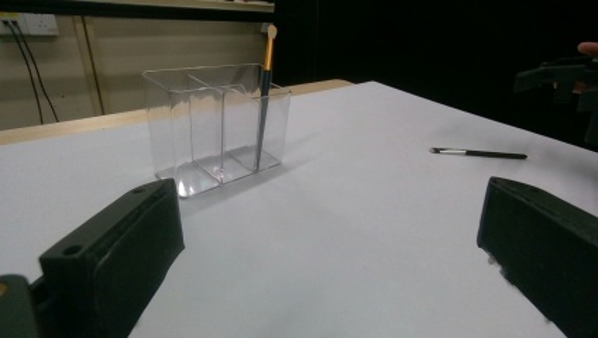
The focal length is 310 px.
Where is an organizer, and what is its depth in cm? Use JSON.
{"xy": [206, 102], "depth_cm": 25.1}
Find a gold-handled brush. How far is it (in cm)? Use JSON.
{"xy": [267, 72], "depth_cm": 33.0}
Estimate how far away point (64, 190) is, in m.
0.269
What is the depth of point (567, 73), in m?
0.401
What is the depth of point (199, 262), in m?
0.222
